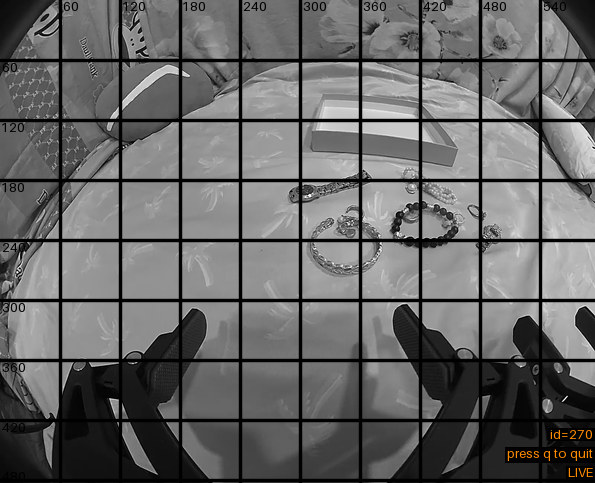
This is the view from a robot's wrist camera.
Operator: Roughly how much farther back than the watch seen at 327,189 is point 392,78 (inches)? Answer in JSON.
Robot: {"estimate_in": 8.4}
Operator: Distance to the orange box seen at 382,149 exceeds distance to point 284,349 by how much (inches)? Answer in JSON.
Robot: {"estimate_in": 5.1}
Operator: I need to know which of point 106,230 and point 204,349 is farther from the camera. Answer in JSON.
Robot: {"estimate": "point 106,230"}
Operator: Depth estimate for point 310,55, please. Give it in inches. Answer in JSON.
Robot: {"estimate_in": 19.8}
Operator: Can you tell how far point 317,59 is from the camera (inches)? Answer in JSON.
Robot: {"estimate_in": 20.1}
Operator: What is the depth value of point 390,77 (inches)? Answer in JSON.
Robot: {"estimate_in": 17.5}
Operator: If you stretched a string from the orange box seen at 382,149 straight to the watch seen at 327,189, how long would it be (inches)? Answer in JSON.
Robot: {"estimate_in": 4.4}
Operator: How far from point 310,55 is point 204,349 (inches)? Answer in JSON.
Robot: {"estimate_in": 28.4}
